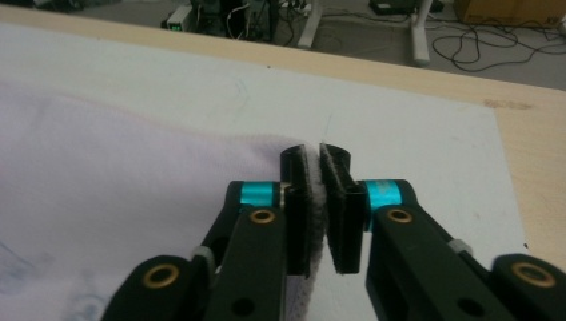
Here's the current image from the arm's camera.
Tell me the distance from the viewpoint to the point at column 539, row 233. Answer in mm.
183

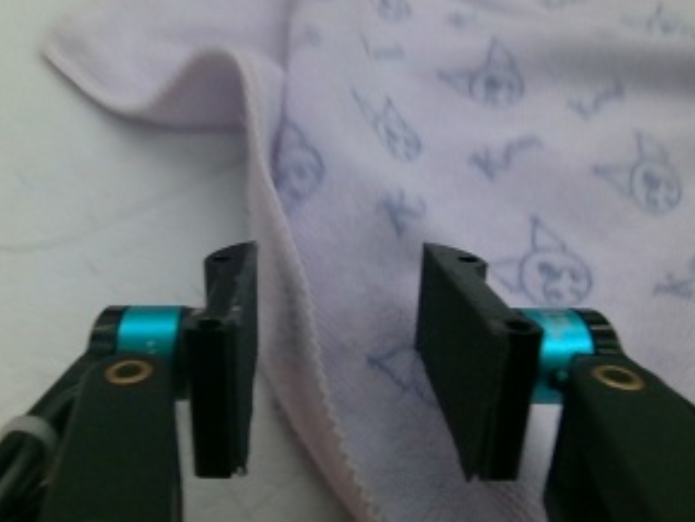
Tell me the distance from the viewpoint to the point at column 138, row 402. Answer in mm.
61

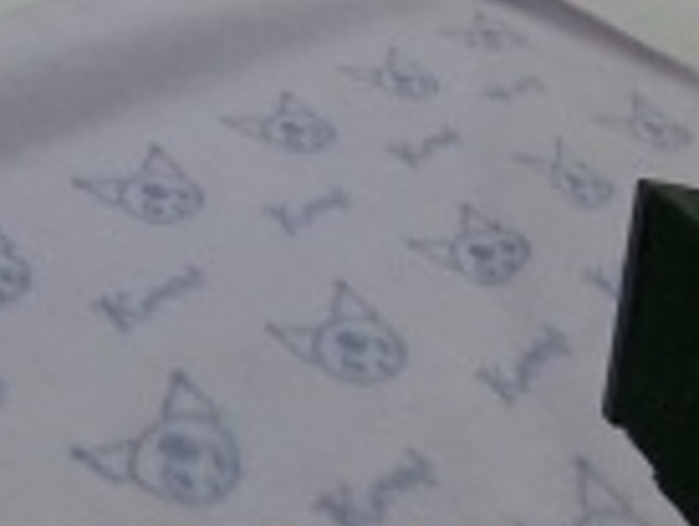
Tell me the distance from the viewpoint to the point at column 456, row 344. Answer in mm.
252

